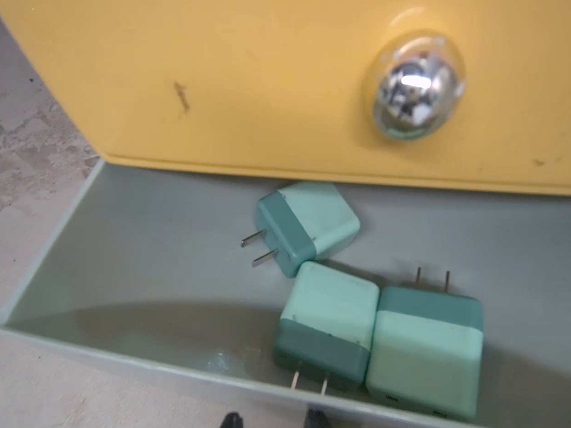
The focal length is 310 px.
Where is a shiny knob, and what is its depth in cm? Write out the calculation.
Location: (418, 70)
Opposite edges: (398, 39), (434, 131)
Apparent size = √((434 - 398)² + (131 - 39)²) = 99 px
Physical size ≈ 2.1 cm
Distance from the camera = focal length × physical size / apparent size = 310 × 2.1 / 99 = 6.6 cm
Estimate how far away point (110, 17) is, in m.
0.084
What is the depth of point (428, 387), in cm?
12.2
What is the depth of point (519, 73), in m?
0.077
